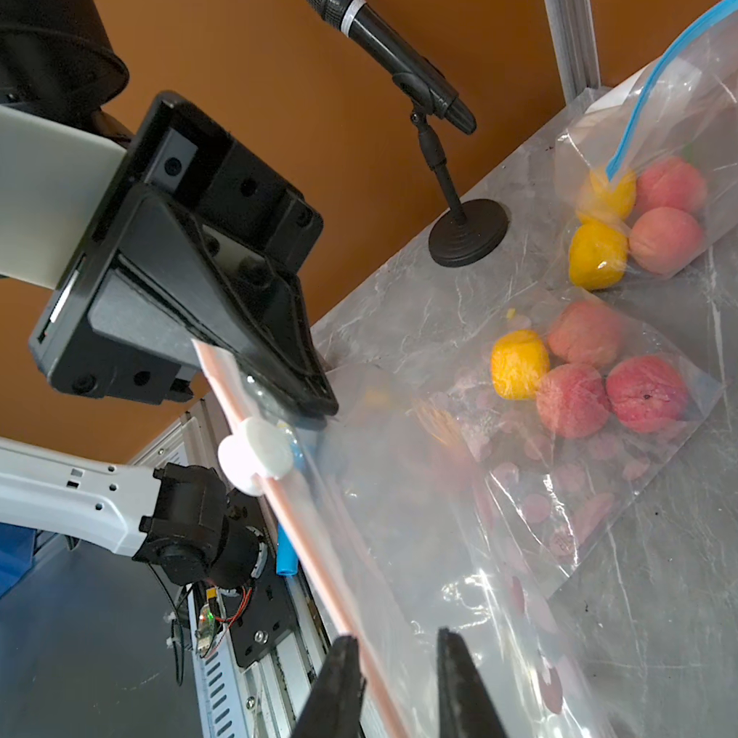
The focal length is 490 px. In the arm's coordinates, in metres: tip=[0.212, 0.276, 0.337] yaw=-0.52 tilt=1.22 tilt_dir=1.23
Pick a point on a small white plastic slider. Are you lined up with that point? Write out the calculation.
Small white plastic slider: at (254, 451)
Where the gripper would land if lowered straight down: (399, 661)
Error right in the image ~ -0.030 m
Error up in the image ~ 0.043 m
Image right, in the arm's axes = (cos(yaw), sin(yaw)) = (cos(-0.52), sin(-0.52)) = (0.868, -0.497)
Image up, in the arm's axes = (-sin(yaw), cos(yaw)) = (0.497, 0.868)
Move = error right * image right + error up * image up = -0.030 * (0.868, -0.497) + 0.043 * (0.497, 0.868) = (-0.005, 0.052) m
Target = tip + move = (0.212, 0.276) + (-0.005, 0.052) = (0.207, 0.328) m
Length of the move = sqrt((-0.005)**2 + 0.052**2) = 0.052 m
Lined up (within 0.02 m)? 0.052 >= 0.02, so no
